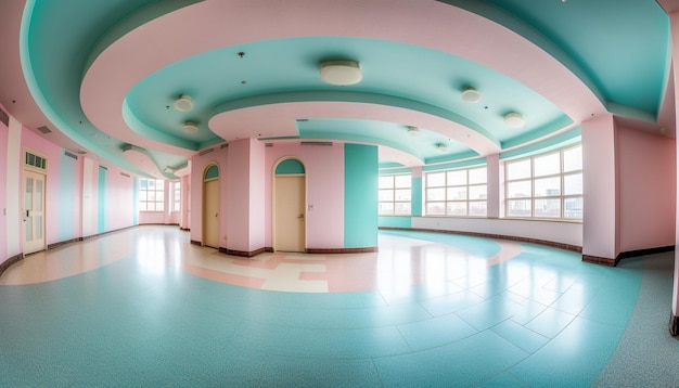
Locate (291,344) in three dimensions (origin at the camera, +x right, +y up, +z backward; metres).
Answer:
(-0.39, -1.20, -2.01)

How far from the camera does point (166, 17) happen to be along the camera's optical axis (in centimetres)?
223

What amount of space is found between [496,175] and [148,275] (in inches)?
367

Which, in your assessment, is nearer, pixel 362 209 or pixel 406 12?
pixel 406 12

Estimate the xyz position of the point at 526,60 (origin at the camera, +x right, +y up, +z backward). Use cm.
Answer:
(212, 152, -285)

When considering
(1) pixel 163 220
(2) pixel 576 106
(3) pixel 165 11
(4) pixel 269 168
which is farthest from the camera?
(1) pixel 163 220

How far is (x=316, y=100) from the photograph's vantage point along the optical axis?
399 centimetres

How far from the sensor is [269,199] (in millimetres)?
6367

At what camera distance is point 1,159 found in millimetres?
4277

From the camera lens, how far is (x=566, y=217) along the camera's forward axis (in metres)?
6.52

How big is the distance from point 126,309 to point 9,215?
14.3ft

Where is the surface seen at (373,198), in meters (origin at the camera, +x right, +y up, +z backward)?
(0.88, -0.13, -6.48)

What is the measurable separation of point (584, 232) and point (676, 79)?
3691mm

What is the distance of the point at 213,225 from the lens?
282 inches

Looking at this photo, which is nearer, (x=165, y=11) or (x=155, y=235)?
(x=165, y=11)

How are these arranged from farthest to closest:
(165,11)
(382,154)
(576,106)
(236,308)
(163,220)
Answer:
(163,220) > (382,154) > (576,106) > (236,308) > (165,11)

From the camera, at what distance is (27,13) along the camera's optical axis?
94.0 inches

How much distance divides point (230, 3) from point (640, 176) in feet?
25.6

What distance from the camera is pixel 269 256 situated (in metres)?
5.71

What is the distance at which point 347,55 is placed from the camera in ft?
10.4

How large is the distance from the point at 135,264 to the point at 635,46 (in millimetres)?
7910

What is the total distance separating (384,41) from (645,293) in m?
4.42

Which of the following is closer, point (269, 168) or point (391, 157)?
point (269, 168)
